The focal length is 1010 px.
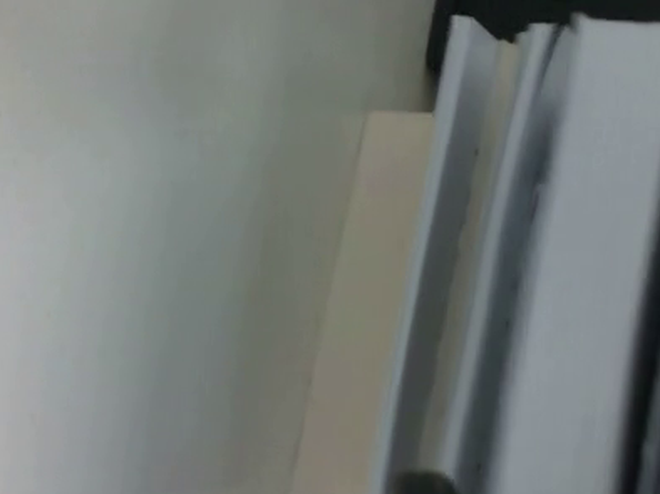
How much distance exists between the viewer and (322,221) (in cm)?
28.5

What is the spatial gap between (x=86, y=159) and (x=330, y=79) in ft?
0.327

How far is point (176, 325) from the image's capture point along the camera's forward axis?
231 mm

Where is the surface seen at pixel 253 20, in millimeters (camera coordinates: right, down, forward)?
(-19, -55, 248)

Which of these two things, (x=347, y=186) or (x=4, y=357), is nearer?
(x=4, y=357)

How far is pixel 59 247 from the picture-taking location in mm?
197

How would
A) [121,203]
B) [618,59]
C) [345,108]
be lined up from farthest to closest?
[345,108] → [121,203] → [618,59]

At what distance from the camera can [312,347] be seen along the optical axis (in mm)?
288

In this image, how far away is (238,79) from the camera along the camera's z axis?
0.803 feet

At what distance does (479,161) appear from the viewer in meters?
0.238

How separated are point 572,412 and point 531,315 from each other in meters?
0.016

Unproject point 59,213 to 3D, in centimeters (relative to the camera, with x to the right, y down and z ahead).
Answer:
(-5.2, -0.6, 19.6)

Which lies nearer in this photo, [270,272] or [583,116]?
[583,116]

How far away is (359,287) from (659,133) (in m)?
0.145

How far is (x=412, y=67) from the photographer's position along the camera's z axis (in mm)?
327

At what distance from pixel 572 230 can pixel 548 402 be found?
0.088 feet

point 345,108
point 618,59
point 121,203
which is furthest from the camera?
point 345,108

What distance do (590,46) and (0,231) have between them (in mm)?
106

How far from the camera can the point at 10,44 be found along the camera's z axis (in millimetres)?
182

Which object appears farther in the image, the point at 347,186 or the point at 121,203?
the point at 347,186

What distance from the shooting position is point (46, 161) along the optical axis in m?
0.192

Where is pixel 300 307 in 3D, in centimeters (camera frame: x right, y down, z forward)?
(-0.8, 1.7, 28.0)

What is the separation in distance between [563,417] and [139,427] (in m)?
0.105
